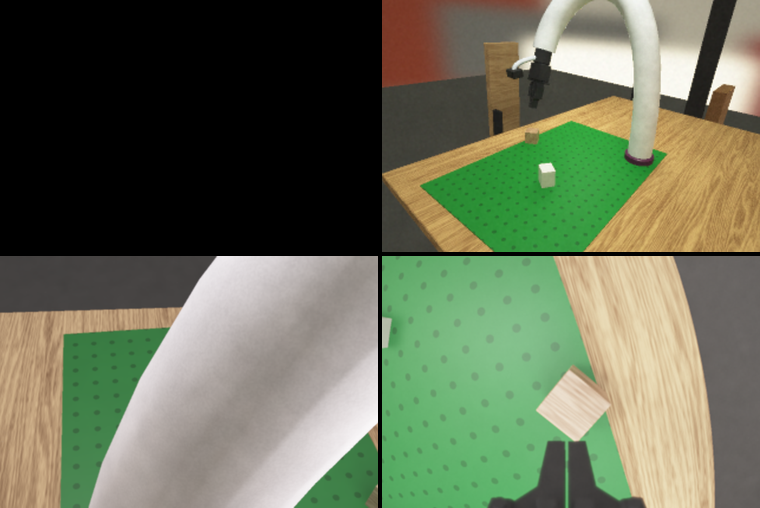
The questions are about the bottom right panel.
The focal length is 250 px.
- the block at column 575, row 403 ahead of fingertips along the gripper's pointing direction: 3.1 in.
